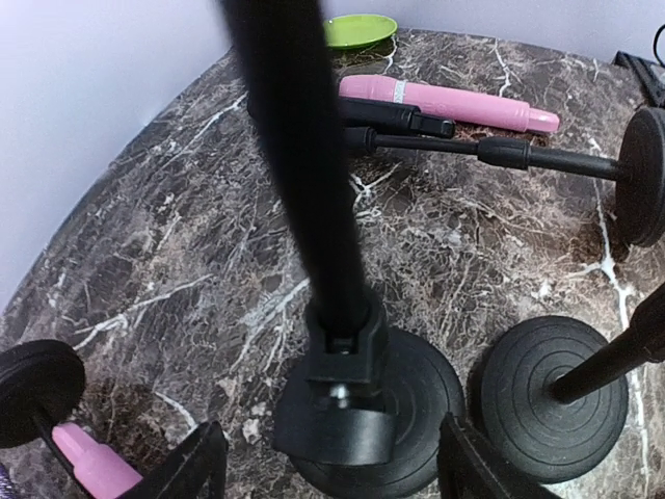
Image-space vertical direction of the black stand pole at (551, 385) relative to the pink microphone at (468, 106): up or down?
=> down
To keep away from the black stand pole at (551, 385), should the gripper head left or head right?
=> left
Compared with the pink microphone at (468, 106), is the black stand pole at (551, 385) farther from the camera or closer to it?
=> closer
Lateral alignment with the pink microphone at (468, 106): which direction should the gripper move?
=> right
